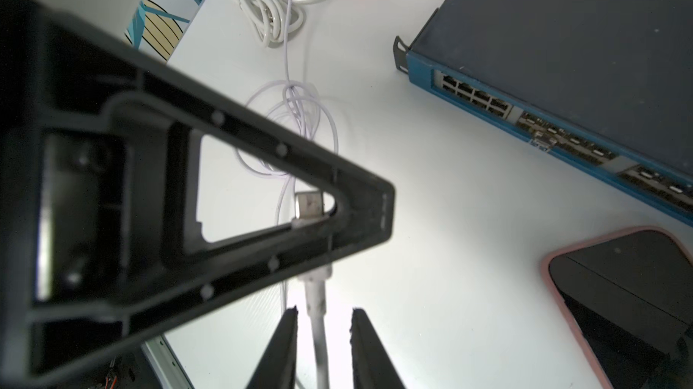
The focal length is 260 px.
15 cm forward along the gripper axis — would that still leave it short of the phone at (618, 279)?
No.
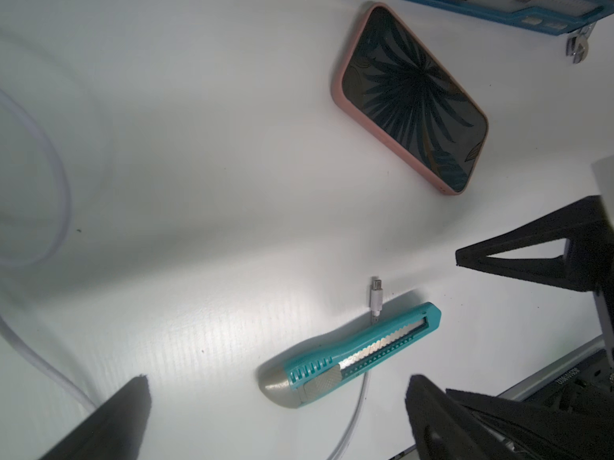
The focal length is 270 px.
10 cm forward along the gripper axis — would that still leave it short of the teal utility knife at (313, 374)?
No.
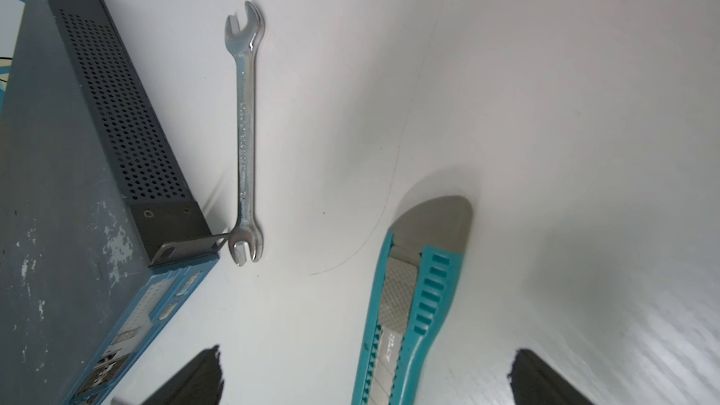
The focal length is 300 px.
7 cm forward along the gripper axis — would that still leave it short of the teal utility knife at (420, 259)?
No.
